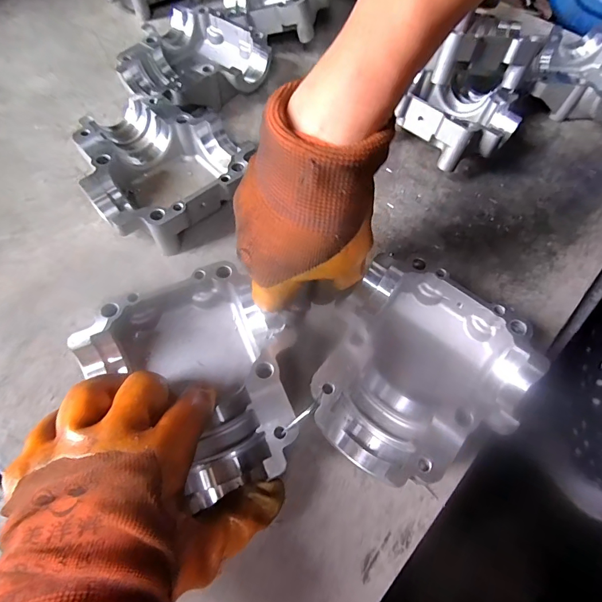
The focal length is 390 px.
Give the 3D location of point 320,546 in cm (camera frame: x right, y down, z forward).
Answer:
(1.2, 15.1, 24.3)

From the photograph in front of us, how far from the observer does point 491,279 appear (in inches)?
13.64

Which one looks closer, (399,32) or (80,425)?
(399,32)

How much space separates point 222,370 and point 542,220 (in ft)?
1.080

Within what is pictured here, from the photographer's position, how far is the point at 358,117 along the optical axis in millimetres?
177

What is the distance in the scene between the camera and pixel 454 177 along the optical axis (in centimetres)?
39.3

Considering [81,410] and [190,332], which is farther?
[190,332]

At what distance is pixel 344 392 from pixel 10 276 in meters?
0.287

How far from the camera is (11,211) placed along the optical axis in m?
0.355

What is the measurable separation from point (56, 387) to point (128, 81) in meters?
0.305

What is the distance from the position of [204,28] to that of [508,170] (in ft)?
1.233

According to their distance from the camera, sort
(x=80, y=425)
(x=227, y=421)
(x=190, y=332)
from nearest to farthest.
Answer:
(x=80, y=425)
(x=227, y=421)
(x=190, y=332)

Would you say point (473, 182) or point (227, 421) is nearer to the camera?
point (227, 421)

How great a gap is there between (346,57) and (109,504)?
224mm

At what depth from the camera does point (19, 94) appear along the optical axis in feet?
1.417

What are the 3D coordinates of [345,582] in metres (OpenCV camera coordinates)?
(0.026, 0.167, 0.234)

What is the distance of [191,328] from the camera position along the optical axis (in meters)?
0.298

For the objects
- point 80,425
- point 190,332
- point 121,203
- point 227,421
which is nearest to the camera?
point 80,425

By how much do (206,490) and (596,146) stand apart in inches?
19.75

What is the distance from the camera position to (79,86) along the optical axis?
44.6cm

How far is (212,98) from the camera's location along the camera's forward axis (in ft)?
1.353

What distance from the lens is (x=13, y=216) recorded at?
353 mm

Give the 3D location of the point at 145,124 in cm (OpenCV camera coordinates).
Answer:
(-14.6, -16.6, 37.0)
